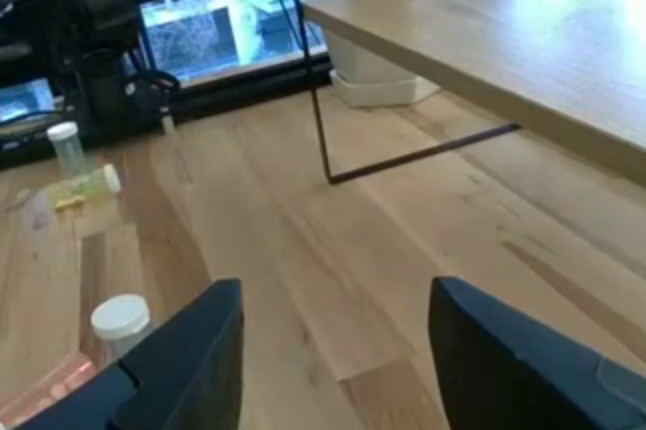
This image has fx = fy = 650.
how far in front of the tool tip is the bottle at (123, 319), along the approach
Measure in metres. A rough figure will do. roughly 0.16 metres
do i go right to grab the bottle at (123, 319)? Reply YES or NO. NO
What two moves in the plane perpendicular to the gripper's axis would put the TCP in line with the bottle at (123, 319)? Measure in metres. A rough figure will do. 0.09 metres left, 0.10 metres down
